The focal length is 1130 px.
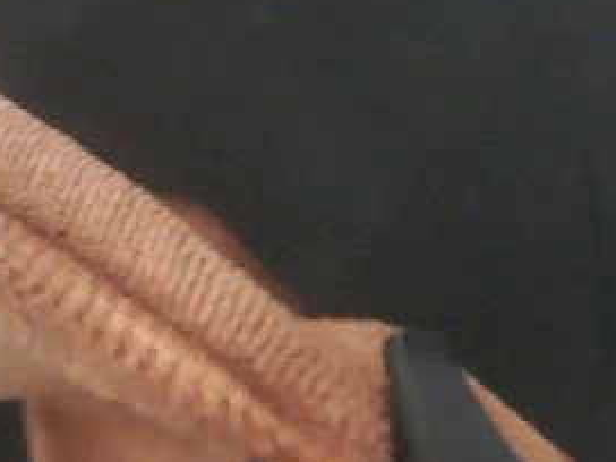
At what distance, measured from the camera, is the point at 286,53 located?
0.543 m

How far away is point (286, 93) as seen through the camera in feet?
1.753

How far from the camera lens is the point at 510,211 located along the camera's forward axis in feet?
1.709

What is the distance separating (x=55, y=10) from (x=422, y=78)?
178mm

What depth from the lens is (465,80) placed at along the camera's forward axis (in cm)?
54.5

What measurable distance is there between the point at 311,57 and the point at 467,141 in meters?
0.086

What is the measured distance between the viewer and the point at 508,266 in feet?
1.675

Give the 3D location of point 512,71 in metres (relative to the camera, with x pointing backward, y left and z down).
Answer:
(-0.550, -0.101, -0.079)

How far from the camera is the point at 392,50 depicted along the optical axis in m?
0.549

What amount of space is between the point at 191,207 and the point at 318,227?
0.187 feet

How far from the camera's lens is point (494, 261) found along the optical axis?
20.12 inches

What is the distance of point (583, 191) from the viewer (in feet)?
1.733

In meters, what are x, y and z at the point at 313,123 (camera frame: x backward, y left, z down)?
(-0.530, -0.003, -0.051)

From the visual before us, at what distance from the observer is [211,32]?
1.783 feet

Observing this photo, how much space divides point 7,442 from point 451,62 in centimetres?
26.4

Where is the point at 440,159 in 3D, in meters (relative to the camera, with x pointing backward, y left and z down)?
(-0.528, -0.062, -0.033)
